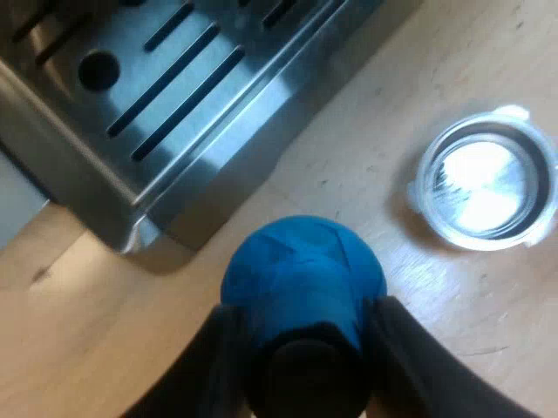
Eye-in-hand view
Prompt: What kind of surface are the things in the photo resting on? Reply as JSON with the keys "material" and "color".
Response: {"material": "wood", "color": "light brown"}

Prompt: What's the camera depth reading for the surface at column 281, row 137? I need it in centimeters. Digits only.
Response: 24.7

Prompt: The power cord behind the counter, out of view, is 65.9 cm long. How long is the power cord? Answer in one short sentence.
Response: The power cord is 65.9 cm long.

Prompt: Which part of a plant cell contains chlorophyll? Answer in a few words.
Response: The chloroplasts

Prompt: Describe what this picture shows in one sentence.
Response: A dark gripper holds a rounded blue object over a light wooden surface, with a slotted metal tray at the upper left and a small round metal cup at the right.

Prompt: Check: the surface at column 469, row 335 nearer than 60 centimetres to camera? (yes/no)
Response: Yes

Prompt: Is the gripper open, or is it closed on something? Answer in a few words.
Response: Closed on a blue object

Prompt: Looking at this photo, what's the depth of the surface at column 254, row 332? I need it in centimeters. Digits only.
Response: 10.5

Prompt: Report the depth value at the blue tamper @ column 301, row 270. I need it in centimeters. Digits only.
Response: 13.2

